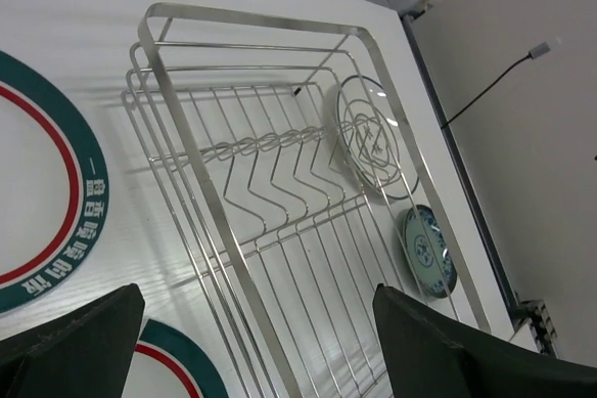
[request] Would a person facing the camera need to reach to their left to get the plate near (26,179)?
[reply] No.
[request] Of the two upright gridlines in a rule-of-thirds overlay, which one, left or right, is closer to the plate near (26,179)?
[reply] Left.
